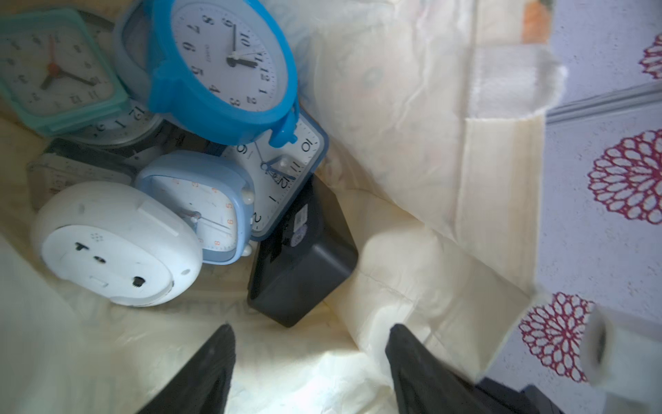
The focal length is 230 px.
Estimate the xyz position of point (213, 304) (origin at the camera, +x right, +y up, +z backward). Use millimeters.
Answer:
(-99, -91, -227)

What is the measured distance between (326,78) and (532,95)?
0.14 m

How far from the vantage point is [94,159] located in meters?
0.17

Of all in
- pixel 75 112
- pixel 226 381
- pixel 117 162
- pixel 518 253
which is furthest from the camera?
pixel 117 162

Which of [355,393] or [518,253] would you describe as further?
[355,393]

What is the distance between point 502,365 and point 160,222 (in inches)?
33.72

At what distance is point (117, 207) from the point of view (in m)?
0.14

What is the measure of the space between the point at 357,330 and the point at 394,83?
0.553 ft

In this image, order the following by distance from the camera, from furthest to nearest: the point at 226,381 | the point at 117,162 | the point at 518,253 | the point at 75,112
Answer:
1. the point at 117,162
2. the point at 75,112
3. the point at 518,253
4. the point at 226,381

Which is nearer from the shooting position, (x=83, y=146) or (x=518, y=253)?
(x=518, y=253)

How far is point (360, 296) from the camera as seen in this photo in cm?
17.9

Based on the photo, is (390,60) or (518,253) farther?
(390,60)

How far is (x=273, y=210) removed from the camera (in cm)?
27.0

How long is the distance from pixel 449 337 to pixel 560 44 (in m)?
0.72

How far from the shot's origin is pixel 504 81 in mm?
111

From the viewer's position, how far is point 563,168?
0.64m

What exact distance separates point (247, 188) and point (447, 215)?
0.15 metres

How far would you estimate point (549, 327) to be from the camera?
57.0 centimetres

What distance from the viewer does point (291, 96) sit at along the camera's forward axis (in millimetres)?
196

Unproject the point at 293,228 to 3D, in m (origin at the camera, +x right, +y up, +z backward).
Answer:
(-0.021, -0.021, -0.223)

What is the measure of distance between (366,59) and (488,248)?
5.54 inches

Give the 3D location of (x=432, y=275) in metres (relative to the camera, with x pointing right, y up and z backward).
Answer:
(0.080, -0.045, -0.157)

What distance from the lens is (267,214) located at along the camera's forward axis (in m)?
0.27
